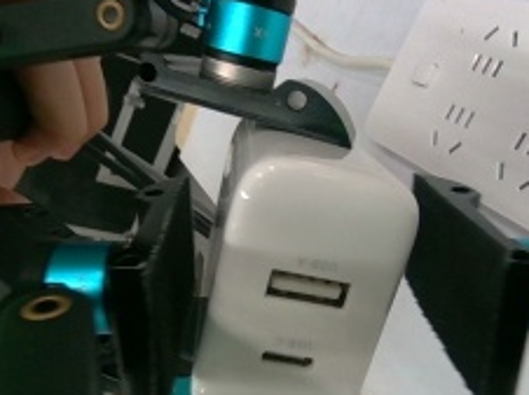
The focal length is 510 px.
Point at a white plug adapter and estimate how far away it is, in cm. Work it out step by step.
Pixel: (317, 225)
Edges: (215, 269), (387, 313)
Size in the image = √((387 - 215)² + (313 - 269)²) = 178 px
True size ≈ 2.2 cm
Distance from the camera = focal length · true size / size in the image = 510 · 2.2 / 178 = 6.3 cm
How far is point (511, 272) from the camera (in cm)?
9.1
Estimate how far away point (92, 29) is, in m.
0.078
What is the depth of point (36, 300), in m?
0.086
